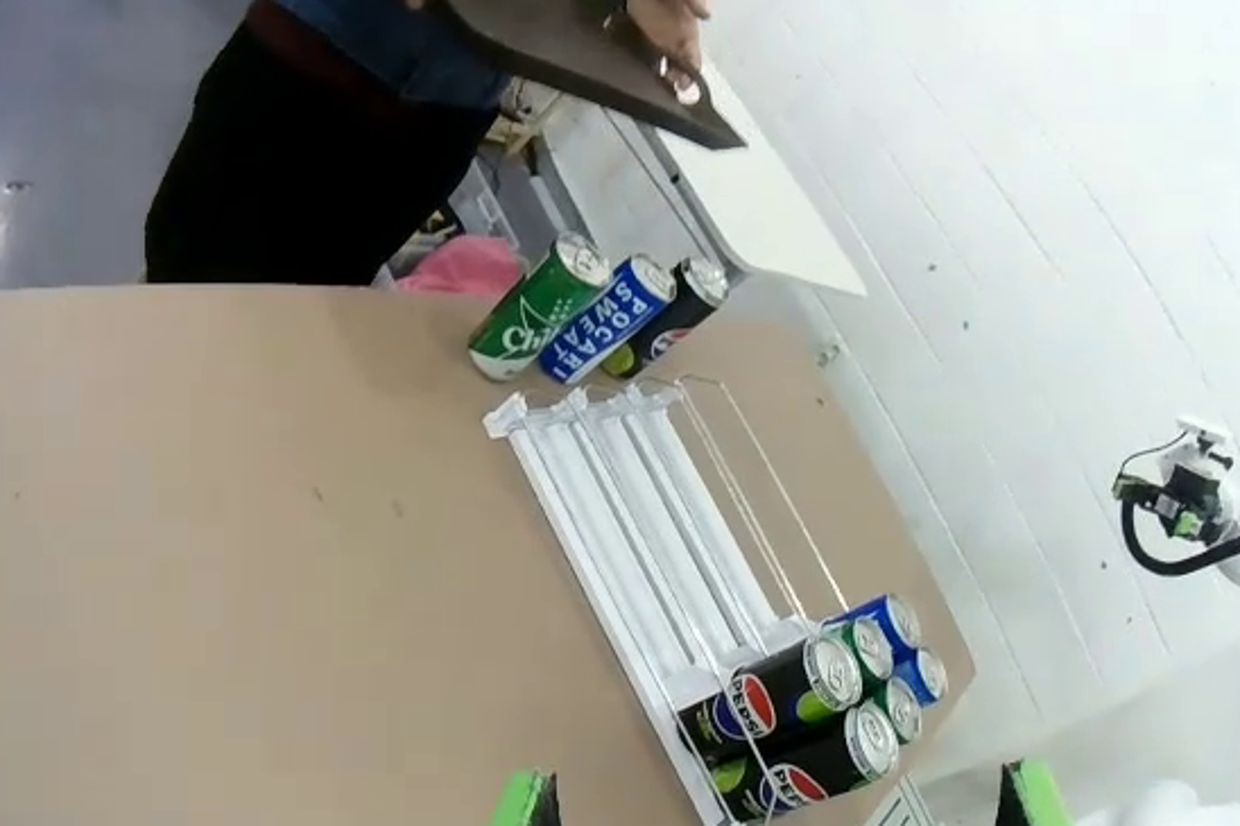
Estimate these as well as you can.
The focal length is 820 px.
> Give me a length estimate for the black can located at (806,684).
13.6 cm
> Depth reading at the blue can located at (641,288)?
65.3 cm
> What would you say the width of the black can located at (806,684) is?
5.0 cm
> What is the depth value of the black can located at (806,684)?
53.1 cm
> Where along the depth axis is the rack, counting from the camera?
68.8 cm
